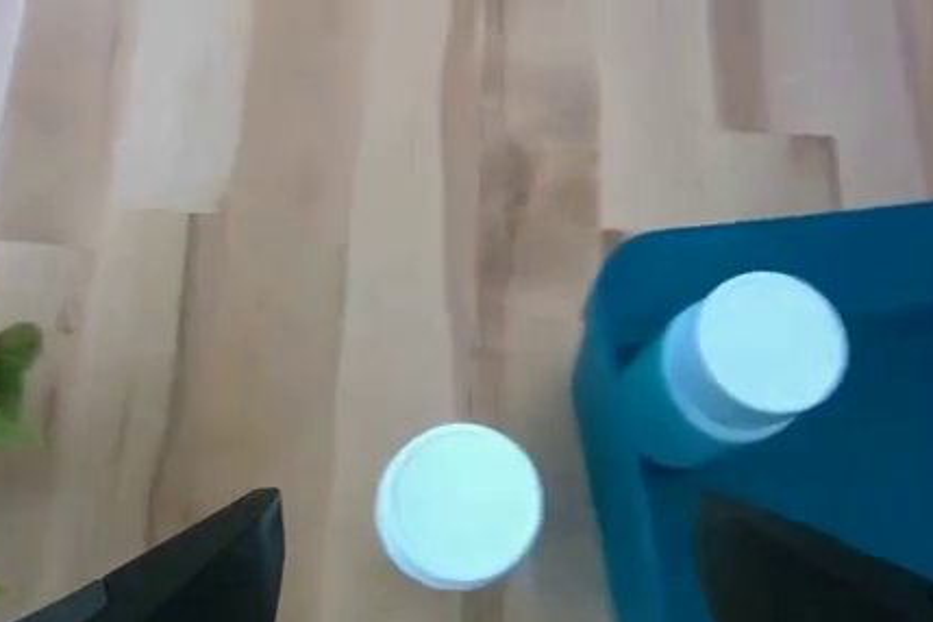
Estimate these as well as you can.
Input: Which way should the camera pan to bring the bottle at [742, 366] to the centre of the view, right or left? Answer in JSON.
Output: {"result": "right"}
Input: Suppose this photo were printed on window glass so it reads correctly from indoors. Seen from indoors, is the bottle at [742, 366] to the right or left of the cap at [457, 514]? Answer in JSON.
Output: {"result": "right"}
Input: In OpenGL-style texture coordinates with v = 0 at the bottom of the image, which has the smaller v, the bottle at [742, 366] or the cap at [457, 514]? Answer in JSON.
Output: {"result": "the cap"}
